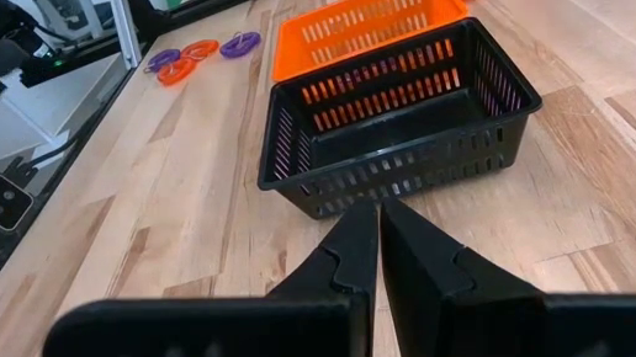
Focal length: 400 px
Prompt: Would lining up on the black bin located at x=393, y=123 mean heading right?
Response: yep

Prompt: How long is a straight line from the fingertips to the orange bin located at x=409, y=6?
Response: Looks like 31.1 cm.

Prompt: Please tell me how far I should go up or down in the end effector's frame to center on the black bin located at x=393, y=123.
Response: Move the gripper 3.7 cm down.

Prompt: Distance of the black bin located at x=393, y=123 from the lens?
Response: I'd estimate 30.4 cm.

